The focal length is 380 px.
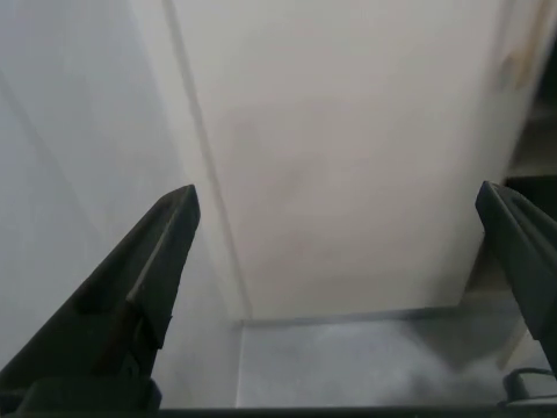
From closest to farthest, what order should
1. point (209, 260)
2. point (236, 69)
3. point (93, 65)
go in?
point (93, 65), point (236, 69), point (209, 260)

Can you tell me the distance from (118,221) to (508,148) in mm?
455

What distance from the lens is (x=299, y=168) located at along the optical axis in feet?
1.55

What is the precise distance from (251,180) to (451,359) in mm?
545

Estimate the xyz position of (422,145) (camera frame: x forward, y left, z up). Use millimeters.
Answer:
(455, -179, 78)

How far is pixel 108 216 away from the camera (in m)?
0.29

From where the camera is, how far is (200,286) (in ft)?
1.72

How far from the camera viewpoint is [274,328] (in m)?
0.78

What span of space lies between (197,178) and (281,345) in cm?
42.4

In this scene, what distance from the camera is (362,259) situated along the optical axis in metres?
0.59

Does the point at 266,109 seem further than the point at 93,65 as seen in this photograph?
Yes

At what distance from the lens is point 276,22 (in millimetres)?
359

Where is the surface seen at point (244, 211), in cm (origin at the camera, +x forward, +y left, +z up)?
(51.7, 4.5, -0.4)

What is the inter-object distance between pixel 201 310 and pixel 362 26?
399mm

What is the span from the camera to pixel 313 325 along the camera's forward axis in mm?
778

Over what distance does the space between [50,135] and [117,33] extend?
0.430 feet

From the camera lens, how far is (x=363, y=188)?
49.7 cm

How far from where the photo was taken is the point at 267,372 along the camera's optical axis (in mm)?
704

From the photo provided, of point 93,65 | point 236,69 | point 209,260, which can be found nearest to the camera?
point 93,65

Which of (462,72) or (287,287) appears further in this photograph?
(287,287)

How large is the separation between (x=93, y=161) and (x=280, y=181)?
0.808 feet

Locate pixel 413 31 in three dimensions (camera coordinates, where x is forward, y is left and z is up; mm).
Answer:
(366, -135, 176)
